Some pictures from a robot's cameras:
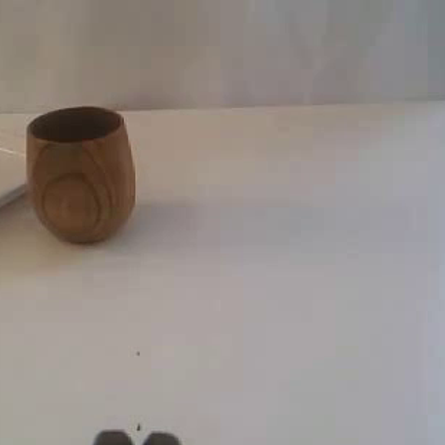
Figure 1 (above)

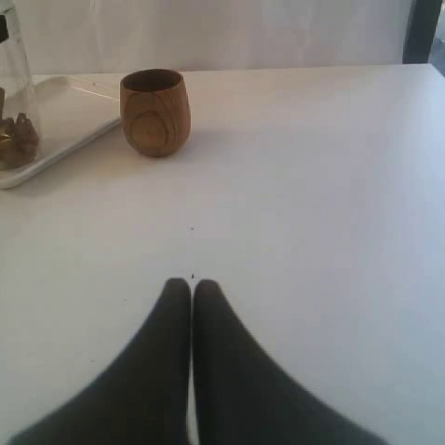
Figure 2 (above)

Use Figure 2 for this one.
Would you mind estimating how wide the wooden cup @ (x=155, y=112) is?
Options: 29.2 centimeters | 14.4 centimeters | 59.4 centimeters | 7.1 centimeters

7.1 centimeters

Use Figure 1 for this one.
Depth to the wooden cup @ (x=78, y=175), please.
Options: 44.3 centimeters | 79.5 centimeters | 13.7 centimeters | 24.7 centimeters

44.3 centimeters

